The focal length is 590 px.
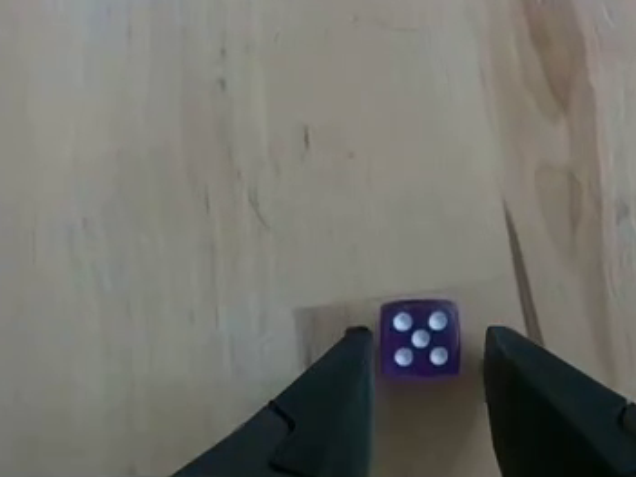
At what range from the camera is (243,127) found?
126mm

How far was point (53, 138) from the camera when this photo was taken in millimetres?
130

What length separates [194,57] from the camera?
0.429 feet

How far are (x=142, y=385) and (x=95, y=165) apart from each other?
0.046 m

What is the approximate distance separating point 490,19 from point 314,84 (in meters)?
0.040

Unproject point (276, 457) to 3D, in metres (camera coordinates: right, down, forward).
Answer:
(-0.004, 0.023, 0.062)

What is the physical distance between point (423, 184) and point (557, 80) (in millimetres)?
36

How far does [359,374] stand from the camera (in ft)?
0.277

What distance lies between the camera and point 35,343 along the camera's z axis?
12.0cm

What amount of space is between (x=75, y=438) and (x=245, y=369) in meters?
0.034

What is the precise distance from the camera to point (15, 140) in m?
0.131

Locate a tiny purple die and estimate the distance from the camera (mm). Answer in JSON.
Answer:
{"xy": [419, 338], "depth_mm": 105}

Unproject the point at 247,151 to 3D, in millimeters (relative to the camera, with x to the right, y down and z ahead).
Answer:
(-14, -18, 124)

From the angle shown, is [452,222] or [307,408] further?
[452,222]

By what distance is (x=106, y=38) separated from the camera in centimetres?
13.4

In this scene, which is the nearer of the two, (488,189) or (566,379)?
(566,379)

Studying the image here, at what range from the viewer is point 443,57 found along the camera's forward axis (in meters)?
0.124

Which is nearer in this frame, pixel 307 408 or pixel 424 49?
pixel 307 408
